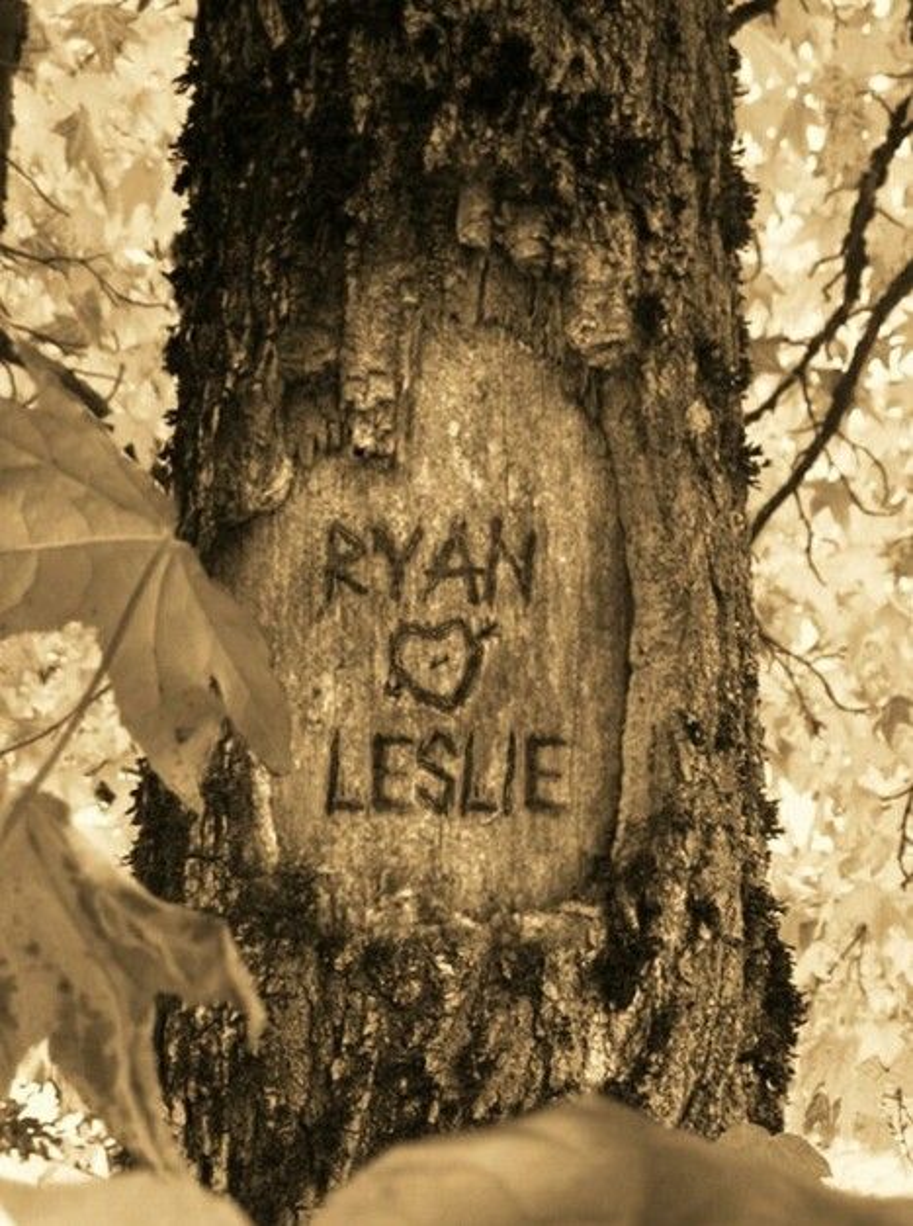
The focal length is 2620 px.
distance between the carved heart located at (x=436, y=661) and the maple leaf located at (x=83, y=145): 1.7 m
